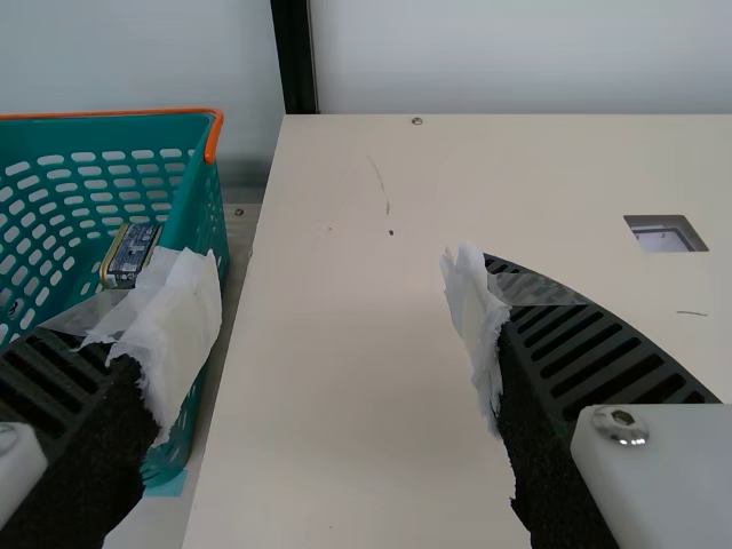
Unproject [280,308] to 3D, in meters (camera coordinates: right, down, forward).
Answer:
(-0.071, 0.034, 0.372)

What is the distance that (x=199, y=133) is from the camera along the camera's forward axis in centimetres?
50.7

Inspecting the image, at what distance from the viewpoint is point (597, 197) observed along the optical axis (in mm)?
465

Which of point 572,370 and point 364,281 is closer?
point 572,370

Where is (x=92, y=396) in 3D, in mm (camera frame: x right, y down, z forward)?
(-50, 24, 81)

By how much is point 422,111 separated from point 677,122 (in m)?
0.326

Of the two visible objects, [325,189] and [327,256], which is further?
[325,189]

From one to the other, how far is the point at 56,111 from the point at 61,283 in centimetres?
26.4

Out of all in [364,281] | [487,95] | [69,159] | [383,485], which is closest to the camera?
[383,485]

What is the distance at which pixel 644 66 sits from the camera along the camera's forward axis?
58.1cm

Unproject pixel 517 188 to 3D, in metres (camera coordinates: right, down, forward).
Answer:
(0.162, -0.084, 0.475)

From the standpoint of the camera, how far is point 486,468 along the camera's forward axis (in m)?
0.288

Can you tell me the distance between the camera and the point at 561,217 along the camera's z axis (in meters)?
0.444

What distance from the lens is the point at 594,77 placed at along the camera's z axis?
0.592 meters

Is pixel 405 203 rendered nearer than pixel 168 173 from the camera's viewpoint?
Yes

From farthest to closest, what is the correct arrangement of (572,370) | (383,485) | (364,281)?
1. (364,281)
2. (383,485)
3. (572,370)

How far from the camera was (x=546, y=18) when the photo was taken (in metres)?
0.541

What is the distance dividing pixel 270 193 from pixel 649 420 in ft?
1.438

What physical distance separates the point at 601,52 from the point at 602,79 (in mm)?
38

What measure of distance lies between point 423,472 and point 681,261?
0.310 m

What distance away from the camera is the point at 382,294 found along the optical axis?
0.381 meters

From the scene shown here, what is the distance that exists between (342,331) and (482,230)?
0.570 feet

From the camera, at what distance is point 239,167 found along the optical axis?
0.707 meters
